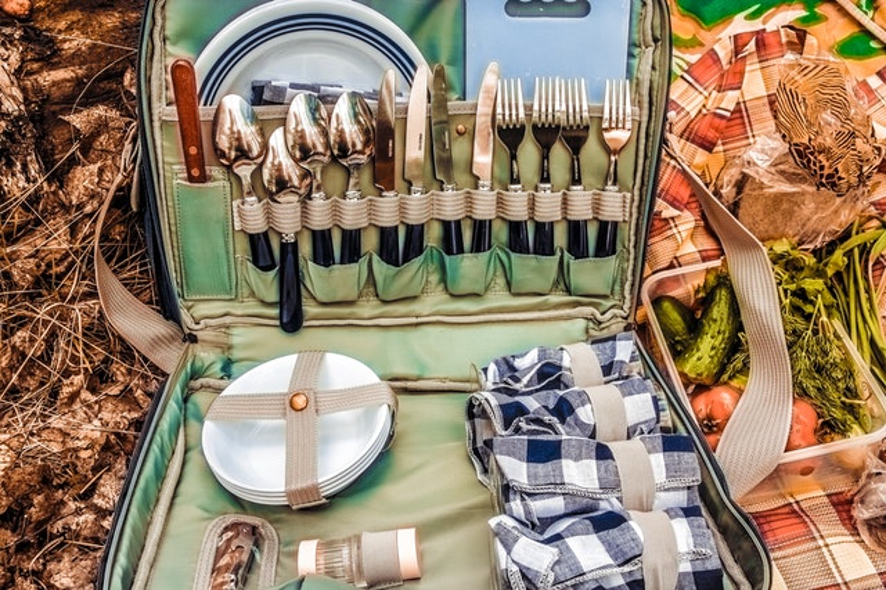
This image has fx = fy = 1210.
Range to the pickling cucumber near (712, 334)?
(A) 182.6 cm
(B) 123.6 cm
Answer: B
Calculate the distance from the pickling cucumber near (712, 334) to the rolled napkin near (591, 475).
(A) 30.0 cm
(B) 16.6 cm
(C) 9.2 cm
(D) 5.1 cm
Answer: A
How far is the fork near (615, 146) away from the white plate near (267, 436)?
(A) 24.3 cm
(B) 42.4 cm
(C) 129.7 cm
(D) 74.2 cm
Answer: B
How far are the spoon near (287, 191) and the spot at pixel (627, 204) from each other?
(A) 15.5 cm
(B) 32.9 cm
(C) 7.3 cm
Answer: B
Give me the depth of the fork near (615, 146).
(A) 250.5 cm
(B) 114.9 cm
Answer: B
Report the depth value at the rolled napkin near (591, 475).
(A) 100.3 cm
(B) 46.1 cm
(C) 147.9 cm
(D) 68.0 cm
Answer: A
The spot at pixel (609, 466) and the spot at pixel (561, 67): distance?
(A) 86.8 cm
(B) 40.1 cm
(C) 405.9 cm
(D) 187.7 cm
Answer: B
